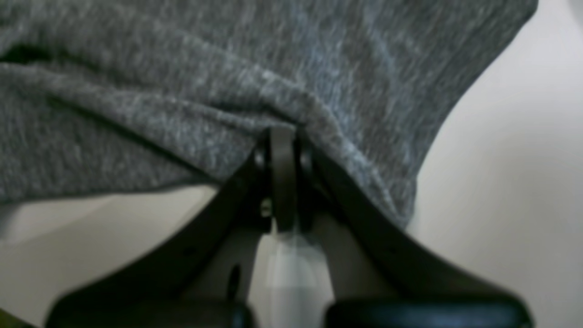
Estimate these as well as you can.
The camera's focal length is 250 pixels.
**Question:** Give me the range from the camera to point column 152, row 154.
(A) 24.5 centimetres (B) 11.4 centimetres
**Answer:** B

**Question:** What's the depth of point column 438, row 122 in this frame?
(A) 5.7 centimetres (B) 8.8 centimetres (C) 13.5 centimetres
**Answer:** C

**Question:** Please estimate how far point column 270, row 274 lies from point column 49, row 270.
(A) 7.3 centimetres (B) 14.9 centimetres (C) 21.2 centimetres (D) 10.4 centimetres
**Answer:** D

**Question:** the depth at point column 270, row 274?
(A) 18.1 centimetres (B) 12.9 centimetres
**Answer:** B

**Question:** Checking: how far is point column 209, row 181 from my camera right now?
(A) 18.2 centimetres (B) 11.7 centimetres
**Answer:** B

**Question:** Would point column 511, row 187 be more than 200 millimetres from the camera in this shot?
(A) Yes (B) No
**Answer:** B

